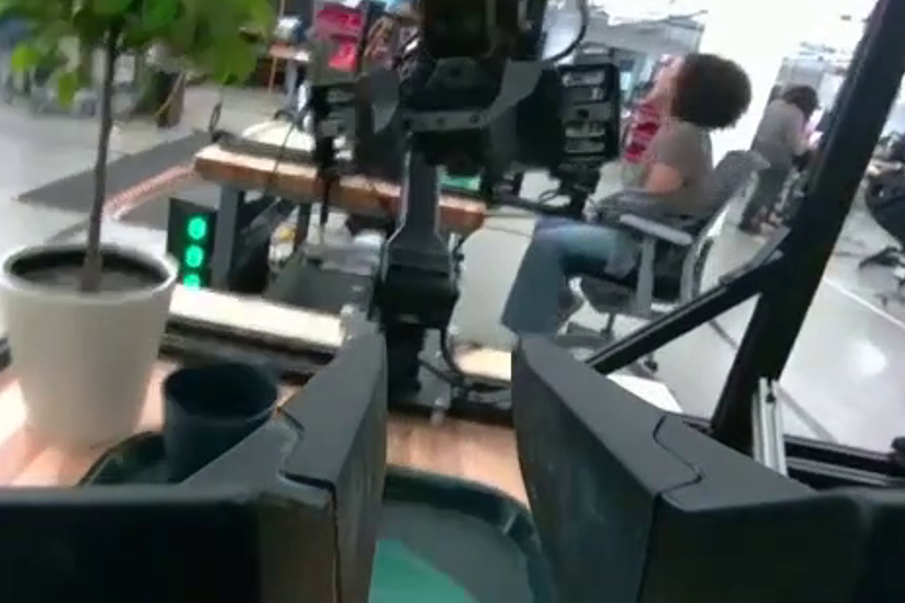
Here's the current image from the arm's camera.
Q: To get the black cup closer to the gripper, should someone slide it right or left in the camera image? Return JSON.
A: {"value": "right"}
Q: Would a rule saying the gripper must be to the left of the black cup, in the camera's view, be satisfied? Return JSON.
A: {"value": "no"}
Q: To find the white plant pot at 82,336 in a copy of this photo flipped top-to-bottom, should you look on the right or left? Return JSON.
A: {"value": "left"}
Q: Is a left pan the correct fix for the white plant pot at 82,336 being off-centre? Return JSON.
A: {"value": "yes"}
